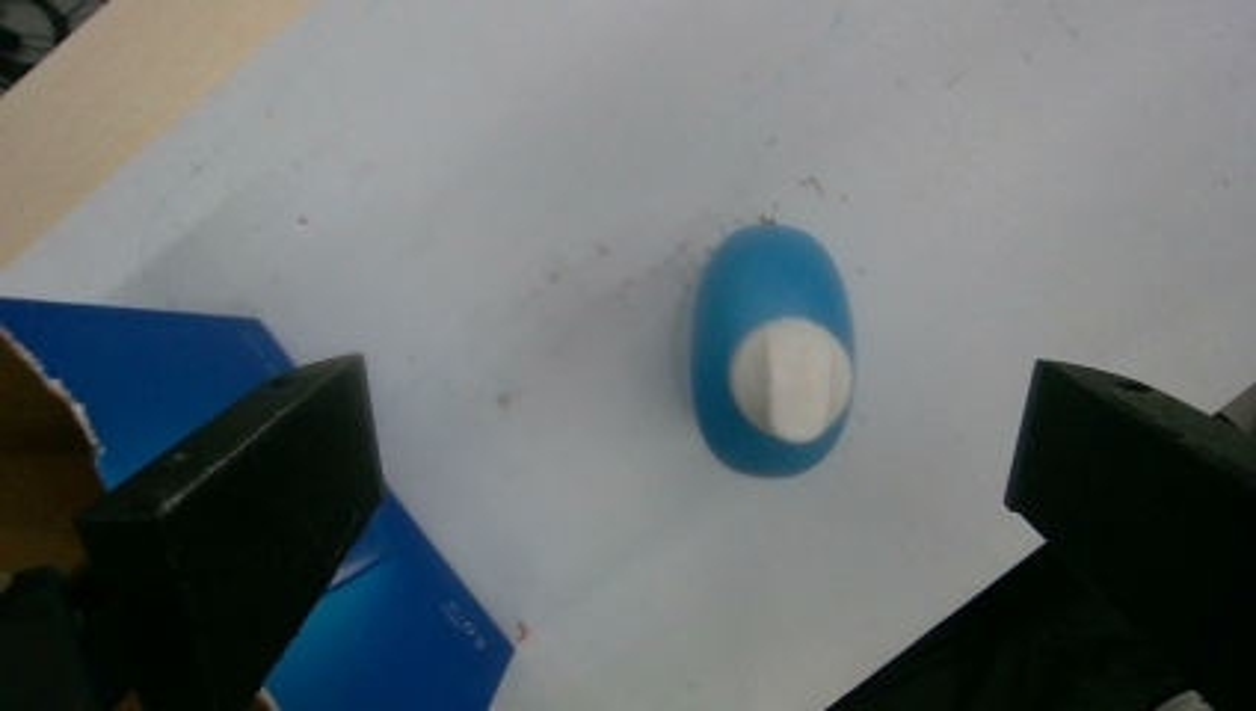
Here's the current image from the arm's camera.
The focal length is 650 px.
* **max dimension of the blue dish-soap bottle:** 8 cm
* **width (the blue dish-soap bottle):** 5 cm
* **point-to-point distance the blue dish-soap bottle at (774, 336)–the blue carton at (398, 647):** 23 cm
